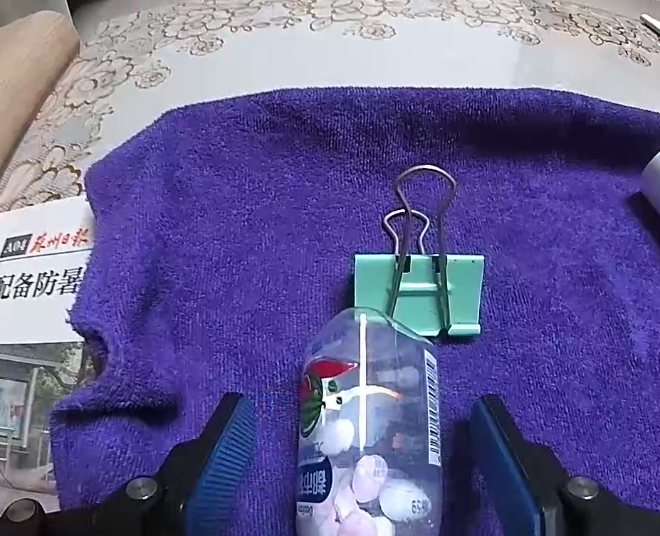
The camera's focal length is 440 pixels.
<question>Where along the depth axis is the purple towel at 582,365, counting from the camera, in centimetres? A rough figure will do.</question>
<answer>About 13 centimeters</answer>
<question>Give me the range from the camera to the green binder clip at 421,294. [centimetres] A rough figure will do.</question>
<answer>About 13 centimeters</answer>
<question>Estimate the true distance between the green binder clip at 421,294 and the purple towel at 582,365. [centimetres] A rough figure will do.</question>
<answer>About 6 centimeters</answer>
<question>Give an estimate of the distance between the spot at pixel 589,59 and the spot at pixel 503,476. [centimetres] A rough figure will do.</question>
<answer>About 31 centimeters</answer>
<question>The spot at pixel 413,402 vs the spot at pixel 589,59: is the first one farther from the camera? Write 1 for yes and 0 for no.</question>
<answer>0</answer>
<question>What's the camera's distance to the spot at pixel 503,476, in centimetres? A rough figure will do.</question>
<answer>About 8 centimeters</answer>
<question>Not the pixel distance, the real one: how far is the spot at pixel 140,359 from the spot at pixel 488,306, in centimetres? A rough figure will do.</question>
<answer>About 11 centimeters</answer>
